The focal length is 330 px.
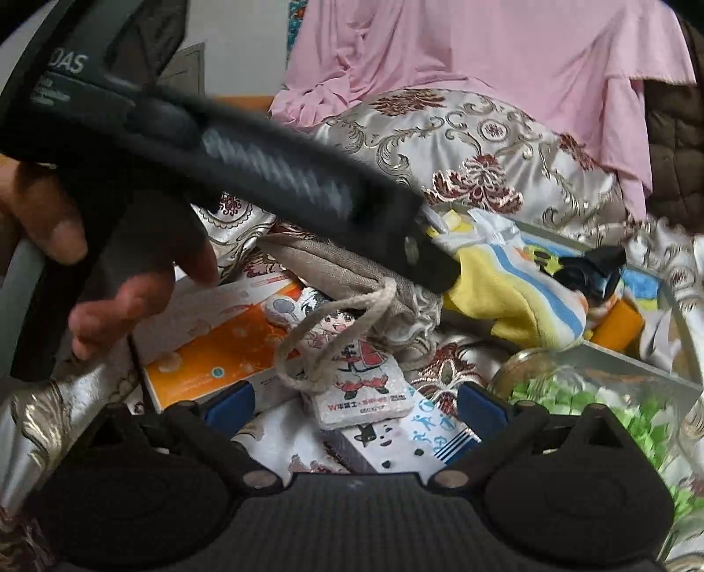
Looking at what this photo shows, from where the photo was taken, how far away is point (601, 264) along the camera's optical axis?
0.197 metres

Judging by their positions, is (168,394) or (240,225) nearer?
(168,394)

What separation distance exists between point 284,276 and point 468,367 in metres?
0.145

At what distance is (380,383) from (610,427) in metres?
0.119

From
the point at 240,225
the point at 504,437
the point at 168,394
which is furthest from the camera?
the point at 240,225

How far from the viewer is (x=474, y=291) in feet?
0.688

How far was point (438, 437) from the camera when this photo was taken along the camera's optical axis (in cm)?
15.7

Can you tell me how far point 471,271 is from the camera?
0.214 meters

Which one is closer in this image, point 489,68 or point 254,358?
point 254,358

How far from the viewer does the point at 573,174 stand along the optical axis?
45.1cm

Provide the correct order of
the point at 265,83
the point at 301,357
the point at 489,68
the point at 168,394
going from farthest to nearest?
1. the point at 265,83
2. the point at 489,68
3. the point at 301,357
4. the point at 168,394

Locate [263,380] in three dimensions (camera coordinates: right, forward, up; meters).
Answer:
(-0.050, 0.168, -0.040)

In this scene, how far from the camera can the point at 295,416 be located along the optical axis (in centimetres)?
18.5

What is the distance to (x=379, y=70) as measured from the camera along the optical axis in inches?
32.35

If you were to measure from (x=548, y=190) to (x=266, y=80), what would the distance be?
117.2cm

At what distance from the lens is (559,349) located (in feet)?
0.580

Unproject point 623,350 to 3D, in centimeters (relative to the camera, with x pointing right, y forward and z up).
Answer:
(19.5, 17.8, -3.2)

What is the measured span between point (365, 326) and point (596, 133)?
868mm

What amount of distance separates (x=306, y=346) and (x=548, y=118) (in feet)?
3.104

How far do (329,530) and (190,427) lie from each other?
50mm

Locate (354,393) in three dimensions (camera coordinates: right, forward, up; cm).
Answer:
(-0.1, 16.0, -4.4)

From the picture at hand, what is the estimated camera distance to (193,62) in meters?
1.097

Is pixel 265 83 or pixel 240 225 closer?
pixel 240 225
